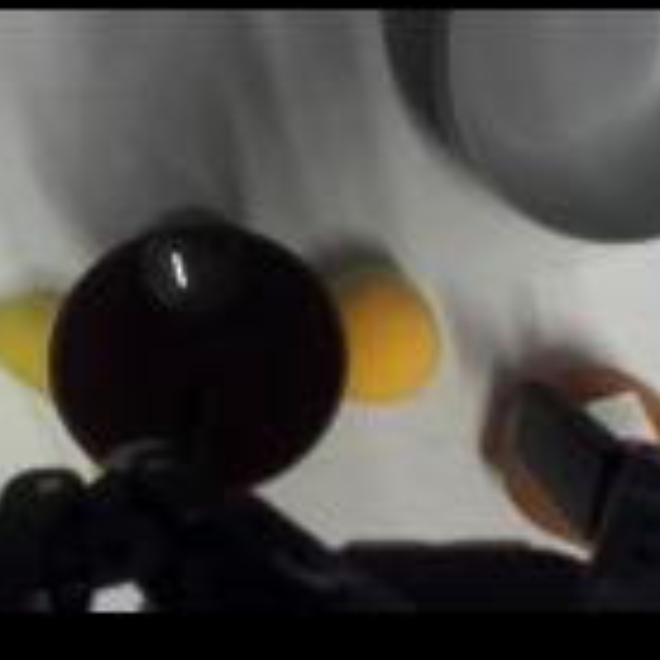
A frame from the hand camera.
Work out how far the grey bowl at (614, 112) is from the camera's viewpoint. It's about 12.0 in away.
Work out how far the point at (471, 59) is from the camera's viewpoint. It's about 11.1 in away.
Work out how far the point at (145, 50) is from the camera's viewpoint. It's about 10.0 in away.
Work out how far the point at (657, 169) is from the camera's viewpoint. It's about 11.5 in away.
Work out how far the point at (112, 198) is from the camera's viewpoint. It's about 10.8 in away.
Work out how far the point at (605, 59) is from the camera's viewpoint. It's about 11.7 in away.
